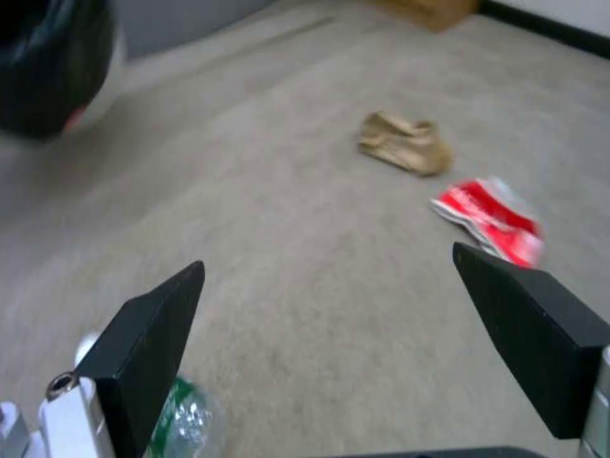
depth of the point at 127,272 About 42.1 cm from the camera.
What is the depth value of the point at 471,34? The depth is 103.2 cm.
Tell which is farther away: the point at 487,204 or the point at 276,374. The point at 487,204 is further away.
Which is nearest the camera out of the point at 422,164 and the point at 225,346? The point at 225,346, I think.
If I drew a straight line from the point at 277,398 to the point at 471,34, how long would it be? It's about 109.3 cm.
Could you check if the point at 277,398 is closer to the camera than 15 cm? No.
